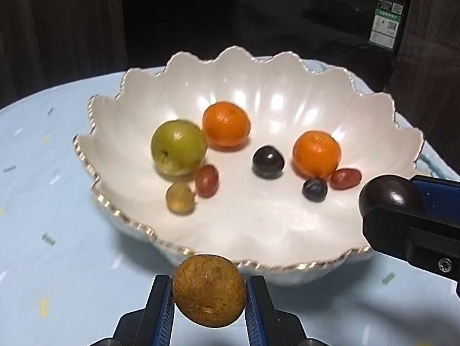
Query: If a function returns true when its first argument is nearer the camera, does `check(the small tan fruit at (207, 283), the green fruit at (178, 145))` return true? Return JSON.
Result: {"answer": "yes"}
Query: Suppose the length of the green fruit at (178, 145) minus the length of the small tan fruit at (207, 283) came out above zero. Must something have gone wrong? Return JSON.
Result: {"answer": "no"}
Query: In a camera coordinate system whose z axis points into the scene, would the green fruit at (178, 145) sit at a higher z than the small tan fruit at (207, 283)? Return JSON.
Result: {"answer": "yes"}
